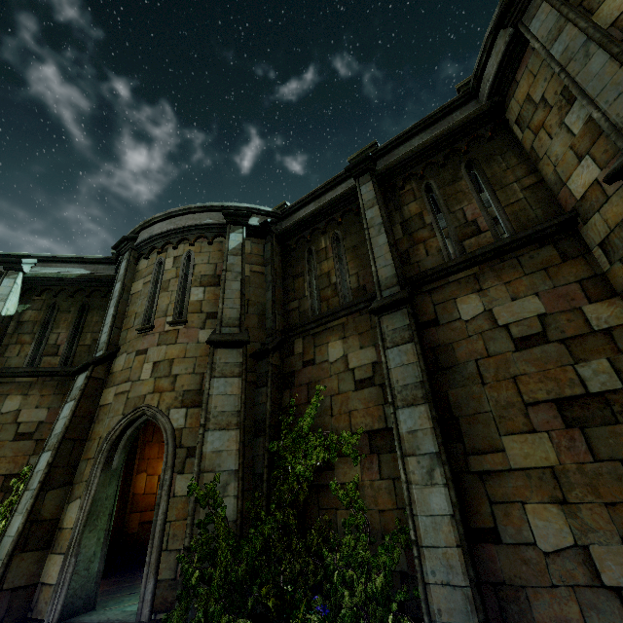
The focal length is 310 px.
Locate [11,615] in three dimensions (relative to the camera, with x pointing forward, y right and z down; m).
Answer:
(5.81, -5.60, 5.67)

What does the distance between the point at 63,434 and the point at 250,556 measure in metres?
5.32

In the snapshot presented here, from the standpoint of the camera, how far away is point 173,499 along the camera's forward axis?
6.28 m

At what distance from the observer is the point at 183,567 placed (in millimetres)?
4957

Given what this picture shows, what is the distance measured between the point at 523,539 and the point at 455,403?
1.94m

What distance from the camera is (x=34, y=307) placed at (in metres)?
10.9

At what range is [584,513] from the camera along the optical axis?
3.93 metres

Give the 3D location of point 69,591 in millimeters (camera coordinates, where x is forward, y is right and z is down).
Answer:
(5859, -4550, 5264)

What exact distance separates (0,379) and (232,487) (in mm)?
8997

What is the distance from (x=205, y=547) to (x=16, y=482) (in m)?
6.68

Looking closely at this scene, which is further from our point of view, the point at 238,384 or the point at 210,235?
the point at 210,235

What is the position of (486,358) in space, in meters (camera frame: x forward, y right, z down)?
(5.41, 3.03, 0.82)

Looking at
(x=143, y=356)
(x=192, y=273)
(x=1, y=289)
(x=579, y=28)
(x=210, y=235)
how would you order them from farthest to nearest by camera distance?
(x=1, y=289), (x=210, y=235), (x=192, y=273), (x=143, y=356), (x=579, y=28)

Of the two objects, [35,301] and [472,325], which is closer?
[472,325]

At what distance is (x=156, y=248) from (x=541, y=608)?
11.7m

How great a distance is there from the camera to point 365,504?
5.54 m

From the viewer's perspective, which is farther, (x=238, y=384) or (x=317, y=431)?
(x=238, y=384)

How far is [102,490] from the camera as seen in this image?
22.4 ft

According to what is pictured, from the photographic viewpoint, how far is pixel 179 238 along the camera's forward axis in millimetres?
10047

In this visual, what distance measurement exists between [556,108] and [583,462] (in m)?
5.93

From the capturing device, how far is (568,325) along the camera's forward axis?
4.90m

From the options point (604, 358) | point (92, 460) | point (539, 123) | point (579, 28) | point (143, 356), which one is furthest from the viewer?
point (143, 356)

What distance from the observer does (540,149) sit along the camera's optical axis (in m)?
6.11
